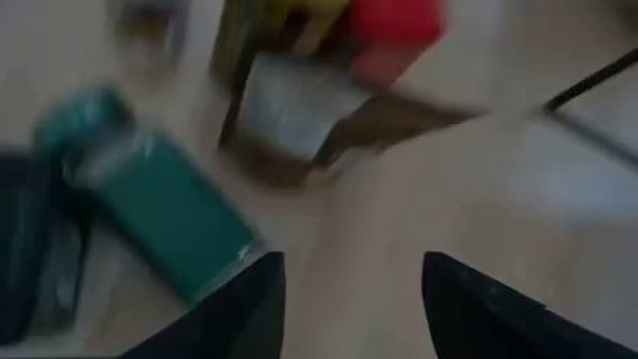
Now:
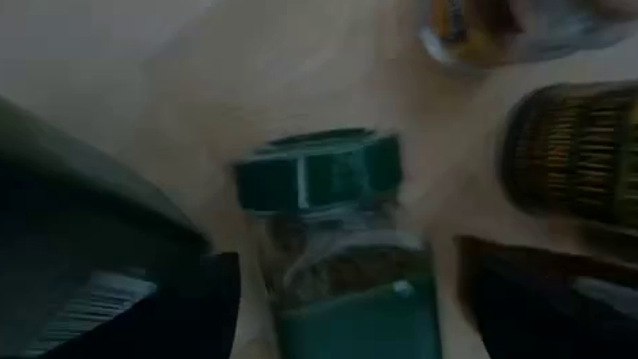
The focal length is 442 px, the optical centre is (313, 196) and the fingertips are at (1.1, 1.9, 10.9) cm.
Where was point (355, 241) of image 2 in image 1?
[115, 141]
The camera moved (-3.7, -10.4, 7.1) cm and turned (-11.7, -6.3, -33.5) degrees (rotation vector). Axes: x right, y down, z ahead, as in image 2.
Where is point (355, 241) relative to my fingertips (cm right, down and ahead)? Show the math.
Match in image 1: (115, 141)
Lens distortion: small
With the camera's turn undone = (115, 141) rotated by (11.7, 6.3, 33.5) degrees = (247, -38)
Disparity in y = -38 - 241 = -279 px
Pixels from centre = -38 - 196 = -234 px
Depth = (focal length * move down - pixels from centre * move ahead) / disparity = (442 * (-10.4) - (-234) * 7.1) / (-279) = (-4596.8 - (-1661.4)) / (-279) = -2935.4 / (-279) = 10.5 cm
Right of the camera = (x - centre x) * depth / focal length = (355 - 313) * 10.5 / 442 = 1.0 cm
Down from the camera = (y - centre y) * depth / focal length = (241 - 196) * 10.5 / 442 = 1.1 cm
Offset = (right, down, depth) - fingertips = (1.0, 1.1, 10.5) - (1.1, 1.9, 10.9) = (-0.1, -0.8, -0.4) cm
Would closing now pinch that exact spot? yes
